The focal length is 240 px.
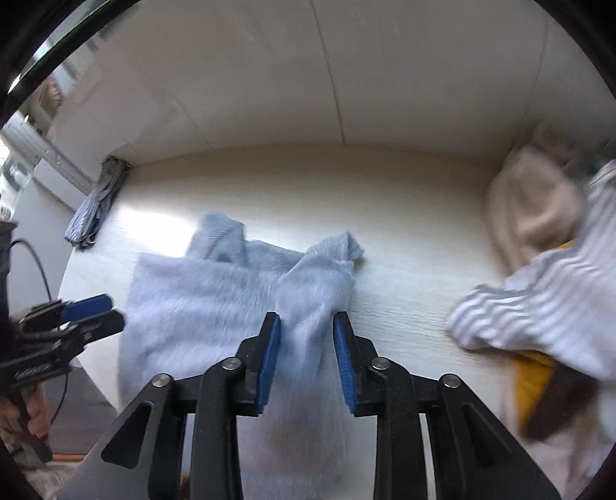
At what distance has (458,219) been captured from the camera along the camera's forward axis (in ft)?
0.62

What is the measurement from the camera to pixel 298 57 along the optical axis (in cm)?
16.8

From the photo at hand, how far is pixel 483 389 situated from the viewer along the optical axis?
0.13m

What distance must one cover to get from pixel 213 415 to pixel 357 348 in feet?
0.20

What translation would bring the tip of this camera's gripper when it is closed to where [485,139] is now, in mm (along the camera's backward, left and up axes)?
(-53, -195, 167)

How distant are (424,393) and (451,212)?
0.609 feet

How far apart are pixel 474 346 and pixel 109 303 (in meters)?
0.35

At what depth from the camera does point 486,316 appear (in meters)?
0.13

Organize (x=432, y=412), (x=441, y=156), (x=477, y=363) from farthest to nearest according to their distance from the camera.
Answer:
(x=441, y=156), (x=477, y=363), (x=432, y=412)

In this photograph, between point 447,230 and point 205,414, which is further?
point 447,230

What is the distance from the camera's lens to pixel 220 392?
61 mm

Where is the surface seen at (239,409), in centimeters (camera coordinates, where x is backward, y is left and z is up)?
(-6.4, 2.2, -5.0)

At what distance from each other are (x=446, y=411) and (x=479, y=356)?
0.446 feet

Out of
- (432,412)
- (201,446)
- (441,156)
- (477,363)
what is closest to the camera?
(201,446)

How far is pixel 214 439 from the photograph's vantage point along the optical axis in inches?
1.71

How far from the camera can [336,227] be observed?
0.729 feet

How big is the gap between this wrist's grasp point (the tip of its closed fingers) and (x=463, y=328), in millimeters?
118

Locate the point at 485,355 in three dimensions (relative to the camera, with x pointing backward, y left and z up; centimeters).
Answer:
(-14.1, -14.5, -8.0)

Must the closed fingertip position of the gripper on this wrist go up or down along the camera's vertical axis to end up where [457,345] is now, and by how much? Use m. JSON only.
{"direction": "down", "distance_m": 0.034}

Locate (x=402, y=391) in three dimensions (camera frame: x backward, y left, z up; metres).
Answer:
(-0.062, -0.030, -0.043)

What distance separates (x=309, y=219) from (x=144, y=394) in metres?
0.21

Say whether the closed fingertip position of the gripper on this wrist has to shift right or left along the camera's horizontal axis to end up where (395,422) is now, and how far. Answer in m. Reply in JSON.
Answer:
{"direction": "right", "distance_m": 0.023}

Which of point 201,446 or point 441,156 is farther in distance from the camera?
point 441,156

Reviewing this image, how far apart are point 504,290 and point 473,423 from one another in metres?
0.13

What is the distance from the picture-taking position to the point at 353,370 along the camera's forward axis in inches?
3.03

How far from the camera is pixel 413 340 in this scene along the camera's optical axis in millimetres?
163

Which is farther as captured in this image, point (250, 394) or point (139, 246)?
point (139, 246)
